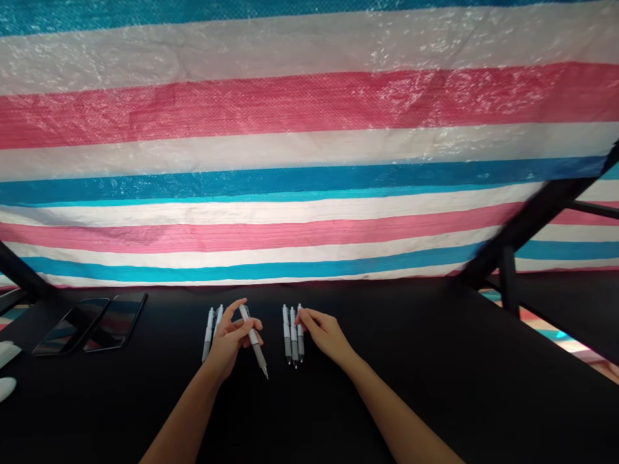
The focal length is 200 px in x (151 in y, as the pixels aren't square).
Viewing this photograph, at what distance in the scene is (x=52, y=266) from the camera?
0.347 m

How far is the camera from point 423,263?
60.2 cm

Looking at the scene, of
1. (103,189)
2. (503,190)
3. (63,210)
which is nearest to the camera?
(103,189)

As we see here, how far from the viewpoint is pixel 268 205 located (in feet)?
1.102

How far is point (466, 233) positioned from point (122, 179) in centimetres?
69.7

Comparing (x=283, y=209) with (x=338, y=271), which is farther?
(x=338, y=271)

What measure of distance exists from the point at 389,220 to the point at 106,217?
0.534 m

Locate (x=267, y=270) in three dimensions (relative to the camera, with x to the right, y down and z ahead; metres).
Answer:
(-0.092, 0.112, 0.442)

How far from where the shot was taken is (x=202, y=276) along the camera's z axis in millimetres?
409

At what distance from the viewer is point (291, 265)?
0.447 meters

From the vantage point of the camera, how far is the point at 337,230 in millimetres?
419

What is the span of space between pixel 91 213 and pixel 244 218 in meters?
0.296

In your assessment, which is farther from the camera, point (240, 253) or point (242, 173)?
point (240, 253)

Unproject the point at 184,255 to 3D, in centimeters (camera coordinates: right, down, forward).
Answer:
(-24.3, 6.2, 35.5)

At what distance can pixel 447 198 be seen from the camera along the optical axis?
0.442 meters

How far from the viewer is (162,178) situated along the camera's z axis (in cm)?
25.9

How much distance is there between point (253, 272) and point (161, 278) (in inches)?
8.31

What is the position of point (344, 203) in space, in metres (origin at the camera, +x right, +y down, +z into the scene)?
(0.055, -0.065, 0.375)

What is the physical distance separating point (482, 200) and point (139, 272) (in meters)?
0.711

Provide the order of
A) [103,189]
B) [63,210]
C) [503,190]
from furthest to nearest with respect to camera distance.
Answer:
[503,190] → [63,210] → [103,189]

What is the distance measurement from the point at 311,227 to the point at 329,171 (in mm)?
135

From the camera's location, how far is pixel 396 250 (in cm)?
51.2
